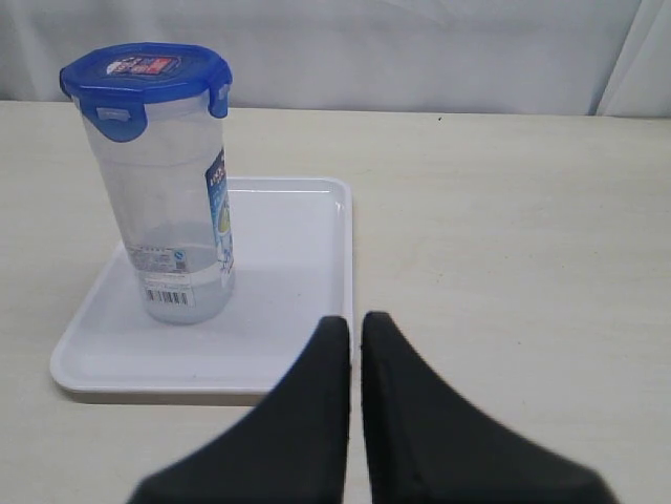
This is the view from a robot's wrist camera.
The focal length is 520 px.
Prompt: For the log: distance between the tray at (283, 240) and point (242, 131)? Tell me briefly.
Response: The tray at (283, 240) and point (242, 131) are 250 mm apart.

Prompt: what depth is point (583, 171) at
Tell me briefly.
Response: Relative to the camera, point (583, 171) sits at a depth of 579 mm.

Prompt: Estimate the camera's range to the container at (169, 209). Tell me briefly.
Response: Along the camera's viewing axis, the container at (169, 209) is 312 mm out.

